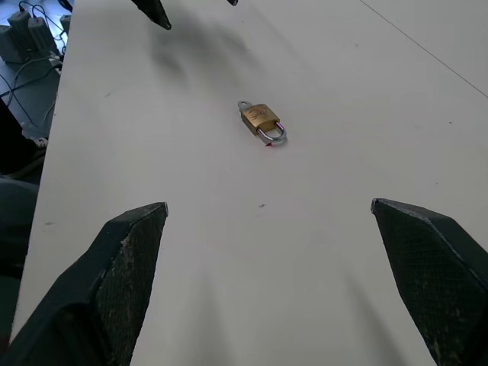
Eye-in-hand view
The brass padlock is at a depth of twenty-four centimetres.
